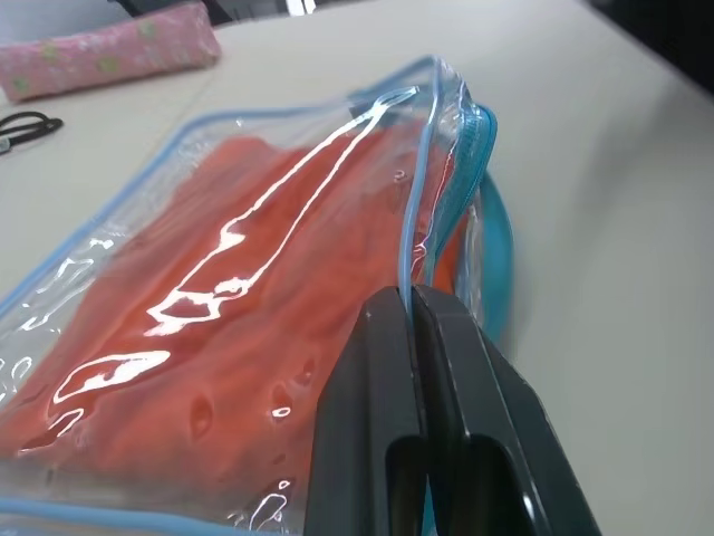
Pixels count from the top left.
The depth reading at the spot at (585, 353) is 15 centimeters.
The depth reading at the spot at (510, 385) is 6 centimeters.
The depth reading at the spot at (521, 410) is 6 centimeters.
